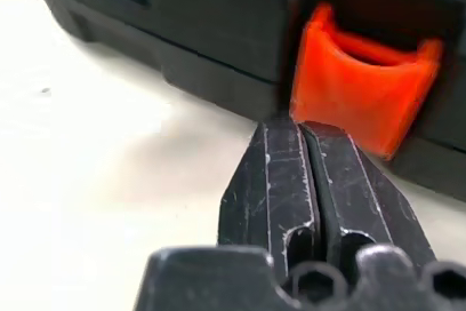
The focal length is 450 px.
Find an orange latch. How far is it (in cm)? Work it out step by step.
Pixel: (367, 77)
Edges: (296, 62), (422, 103)
Size in the image = sqrt((422 - 296)^2 + (103 - 62)^2) = 133 px
True size ≈ 3.0 cm
Depth = focal length * true size / size in the image = 450 * 3.0 / 133 = 10.2 cm
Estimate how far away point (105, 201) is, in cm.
12.8
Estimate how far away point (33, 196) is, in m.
0.13
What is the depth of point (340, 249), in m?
0.06
